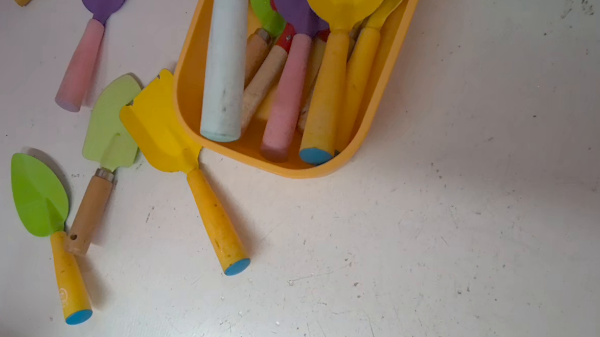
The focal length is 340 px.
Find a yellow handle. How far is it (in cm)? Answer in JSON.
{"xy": [233, 257], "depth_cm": 29.7}
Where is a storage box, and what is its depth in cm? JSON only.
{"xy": [188, 78], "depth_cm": 30.4}
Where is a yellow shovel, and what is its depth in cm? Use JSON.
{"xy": [151, 121], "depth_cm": 36.3}
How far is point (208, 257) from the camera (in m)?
0.339
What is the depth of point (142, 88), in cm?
38.4
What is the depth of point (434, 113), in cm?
28.3
